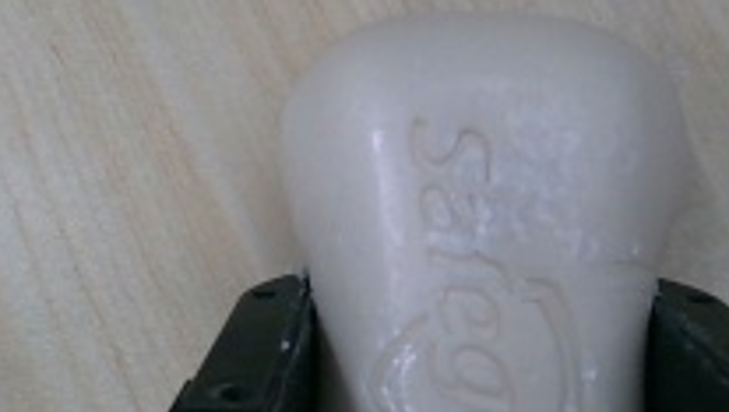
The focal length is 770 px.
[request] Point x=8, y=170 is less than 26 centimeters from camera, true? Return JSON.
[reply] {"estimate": true}
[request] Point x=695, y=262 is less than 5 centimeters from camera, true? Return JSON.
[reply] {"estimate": false}
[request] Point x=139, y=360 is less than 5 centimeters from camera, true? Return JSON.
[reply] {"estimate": false}
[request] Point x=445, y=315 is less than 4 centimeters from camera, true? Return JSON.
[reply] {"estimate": false}
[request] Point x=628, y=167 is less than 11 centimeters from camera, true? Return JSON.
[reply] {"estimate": true}
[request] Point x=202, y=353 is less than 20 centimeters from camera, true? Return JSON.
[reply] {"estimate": true}
